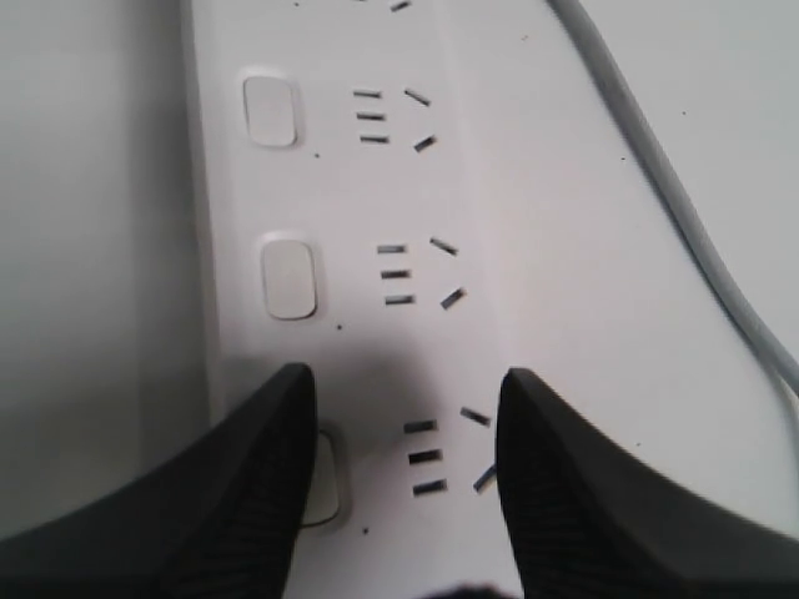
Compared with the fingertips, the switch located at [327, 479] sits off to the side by 16 mm to the left.
